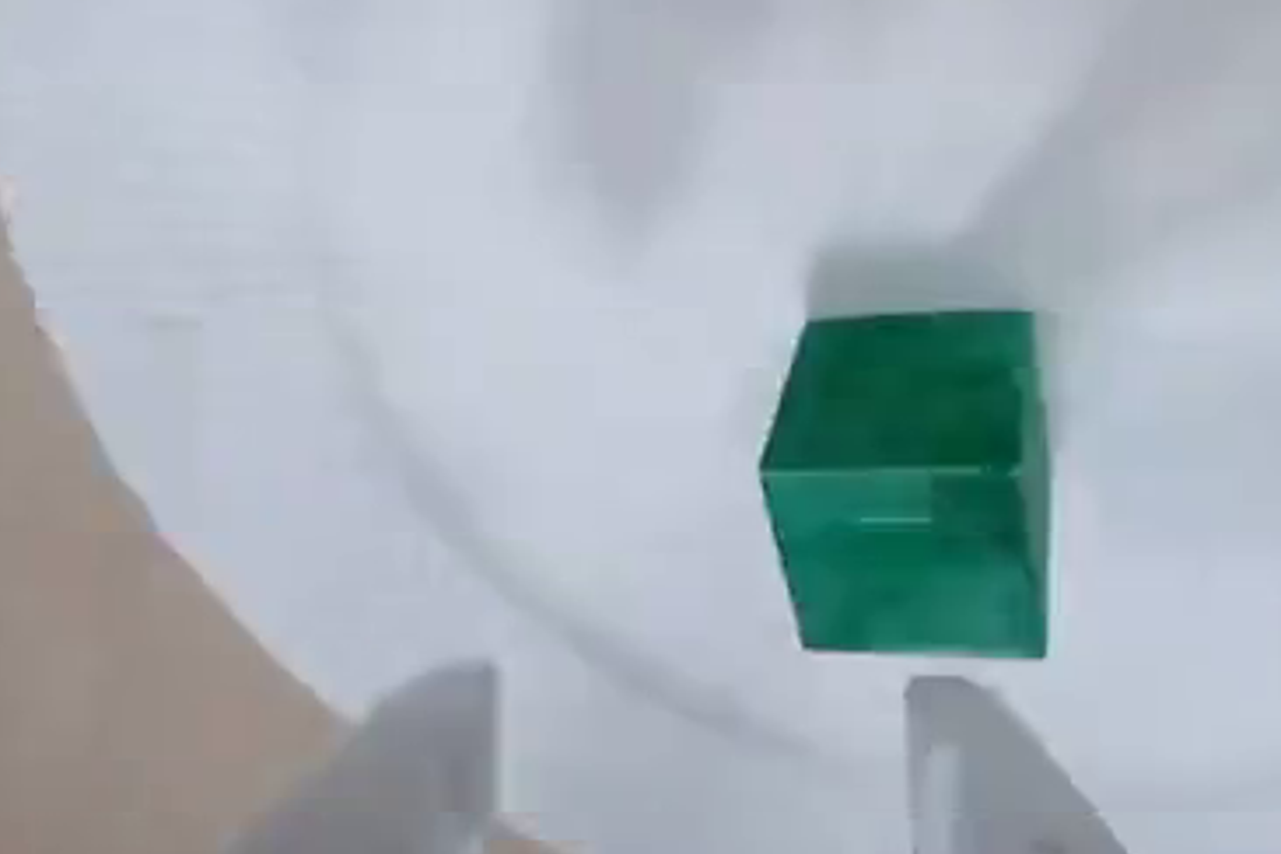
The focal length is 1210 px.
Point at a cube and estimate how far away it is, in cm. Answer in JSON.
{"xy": [904, 460], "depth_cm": 9.6}
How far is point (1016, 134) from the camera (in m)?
0.11
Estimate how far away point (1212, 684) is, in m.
0.13
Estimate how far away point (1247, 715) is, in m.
0.14
